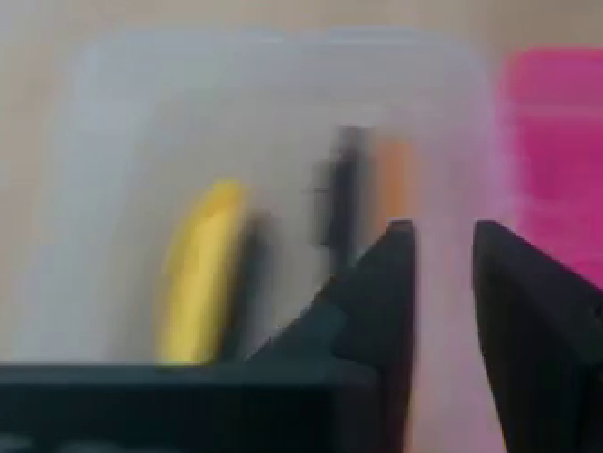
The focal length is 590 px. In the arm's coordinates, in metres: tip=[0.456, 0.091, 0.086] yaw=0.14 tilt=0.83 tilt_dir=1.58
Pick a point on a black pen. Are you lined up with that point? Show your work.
Black pen: pixel (338, 194)
Going straight down, the gripper lands at: (380, 341)
Error right in the image ~ -0.015 m
Error up in the image ~ 0.046 m
Image right, in the arm's axes = (cos(yaw), sin(yaw)) = (cos(0.14), sin(0.14)) = (0.990, 0.140)
Image up, in the arm's axes = (-sin(yaw), cos(yaw)) = (-0.140, 0.990)
Move = error right * image right + error up * image up = -0.015 * (0.990, 0.140) + 0.046 * (-0.140, 0.990) = (-0.021, 0.043) m
Goal = tip + move = (0.456, 0.091) + (-0.021, 0.043) = (0.435, 0.134) m
Length of the move = sqrt((-0.021)**2 + 0.043**2) = 0.048 m
Lined up (within 0.02 m)? 0.048 >= 0.02, so no
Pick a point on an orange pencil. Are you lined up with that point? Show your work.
Orange pencil: pixel (390, 184)
Going straight down, the gripper lands at: (380, 341)
Error right in the image ~ 0.003 m
Error up in the image ~ 0.052 m
Image right, in the arm's axes = (cos(yaw), sin(yaw)) = (cos(0.14), sin(0.14)) = (0.990, 0.140)
Image up, in the arm's axes = (-sin(yaw), cos(yaw)) = (-0.140, 0.990)
Move = error right * image right + error up * image up = 0.003 * (0.990, 0.140) + 0.052 * (-0.140, 0.990) = (-0.004, 0.052) m
Goal = tip + move = (0.456, 0.091) + (-0.004, 0.052) = (0.452, 0.143) m
Length of the move = sqrt((-0.004)**2 + 0.052**2) = 0.052 m
Lined up (within 0.02 m)? 0.052 >= 0.02, so no
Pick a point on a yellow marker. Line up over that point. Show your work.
Yellow marker: pixel (201, 275)
Going straight down, the gripper lands at: (380, 341)
Error right in the image ~ -0.054 m
Error up in the image ~ 0.015 m
Image right, in the arm's axes = (cos(yaw), sin(yaw)) = (cos(0.14), sin(0.14)) = (0.990, 0.140)
Image up, in the arm's axes = (-sin(yaw), cos(yaw)) = (-0.140, 0.990)
Move = error right * image right + error up * image up = -0.054 * (0.990, 0.140) + 0.015 * (-0.140, 0.990) = (-0.056, 0.007) m
Goal = tip + move = (0.456, 0.091) + (-0.056, 0.007) = (0.400, 0.098) m
Length of the move = sqrt((-0.056)**2 + 0.007**2) = 0.056 m
Lined up before moving (within 0.02 m)? 0.056 >= 0.02, so no
